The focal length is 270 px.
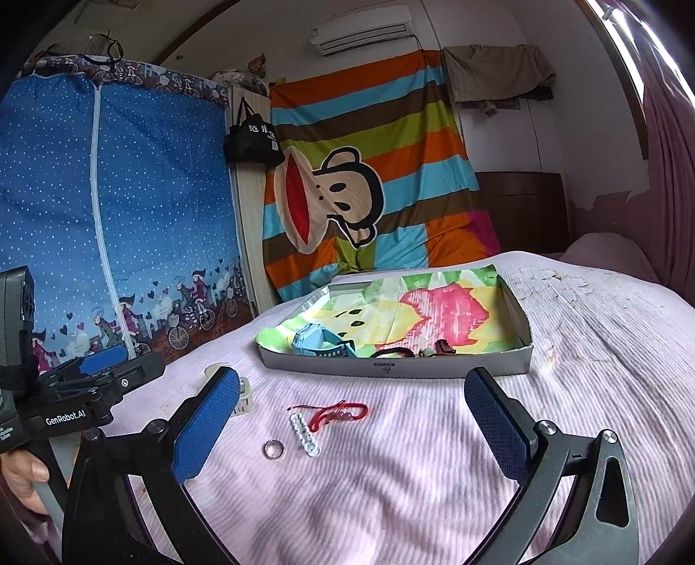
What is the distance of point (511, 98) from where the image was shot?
3.827 feet

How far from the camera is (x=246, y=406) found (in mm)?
262

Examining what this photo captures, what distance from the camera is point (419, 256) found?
127.9 centimetres

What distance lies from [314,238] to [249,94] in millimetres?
1074

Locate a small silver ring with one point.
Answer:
[274,449]

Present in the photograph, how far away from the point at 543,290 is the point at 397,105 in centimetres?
162.3

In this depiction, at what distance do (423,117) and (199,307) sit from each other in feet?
5.405

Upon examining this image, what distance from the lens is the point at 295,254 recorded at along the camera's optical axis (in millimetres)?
1468

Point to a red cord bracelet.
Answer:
(343, 413)

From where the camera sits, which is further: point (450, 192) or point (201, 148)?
point (450, 192)

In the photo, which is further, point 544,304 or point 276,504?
point 544,304

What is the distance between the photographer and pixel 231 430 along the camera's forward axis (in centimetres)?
23.1

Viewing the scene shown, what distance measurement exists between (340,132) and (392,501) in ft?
6.033

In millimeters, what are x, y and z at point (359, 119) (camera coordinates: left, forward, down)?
(-67, 1489, -1143)

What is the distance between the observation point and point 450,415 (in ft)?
0.697

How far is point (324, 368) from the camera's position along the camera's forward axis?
1.020 feet

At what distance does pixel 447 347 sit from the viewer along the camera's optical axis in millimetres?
312

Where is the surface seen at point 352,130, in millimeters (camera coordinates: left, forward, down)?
(-22, 1515, -1066)
